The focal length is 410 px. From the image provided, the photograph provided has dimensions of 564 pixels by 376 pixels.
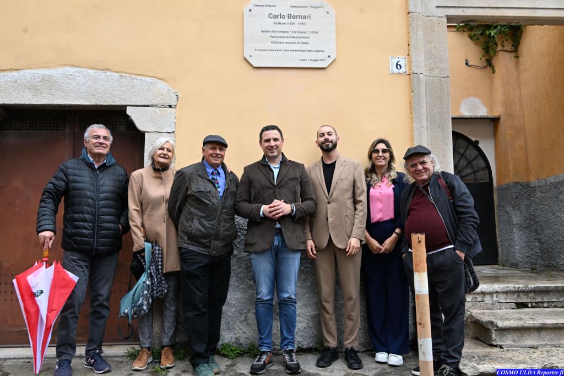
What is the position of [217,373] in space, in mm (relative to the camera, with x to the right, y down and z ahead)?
(-532, 1525, 3354)

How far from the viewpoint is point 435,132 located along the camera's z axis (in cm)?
420

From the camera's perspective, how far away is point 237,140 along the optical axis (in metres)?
4.05

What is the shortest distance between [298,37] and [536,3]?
2.64 meters

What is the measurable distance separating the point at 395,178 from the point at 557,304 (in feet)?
7.91

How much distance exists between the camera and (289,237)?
11.1ft

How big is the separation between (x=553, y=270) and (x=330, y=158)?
4131 millimetres

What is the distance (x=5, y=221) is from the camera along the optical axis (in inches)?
159

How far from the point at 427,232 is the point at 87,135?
2941 millimetres

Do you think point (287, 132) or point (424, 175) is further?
point (287, 132)

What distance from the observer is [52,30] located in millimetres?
4004

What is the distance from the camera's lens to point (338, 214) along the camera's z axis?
3.57 meters

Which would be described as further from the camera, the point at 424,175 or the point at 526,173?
the point at 526,173

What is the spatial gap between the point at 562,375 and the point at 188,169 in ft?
11.1

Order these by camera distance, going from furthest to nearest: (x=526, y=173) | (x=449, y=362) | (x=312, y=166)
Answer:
(x=526, y=173)
(x=312, y=166)
(x=449, y=362)

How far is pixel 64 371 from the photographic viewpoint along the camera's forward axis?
3.26 metres

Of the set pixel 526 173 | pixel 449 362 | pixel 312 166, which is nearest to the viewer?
pixel 449 362

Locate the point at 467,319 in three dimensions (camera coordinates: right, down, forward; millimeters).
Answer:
(1839, 1301, 4051)

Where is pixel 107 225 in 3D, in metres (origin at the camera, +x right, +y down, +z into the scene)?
(-1.46, 0.32, 3.41)

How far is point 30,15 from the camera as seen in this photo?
3998 mm

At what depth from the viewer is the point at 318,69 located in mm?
4176

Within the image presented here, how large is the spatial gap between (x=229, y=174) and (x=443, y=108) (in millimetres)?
2336

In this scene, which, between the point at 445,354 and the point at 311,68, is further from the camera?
the point at 311,68
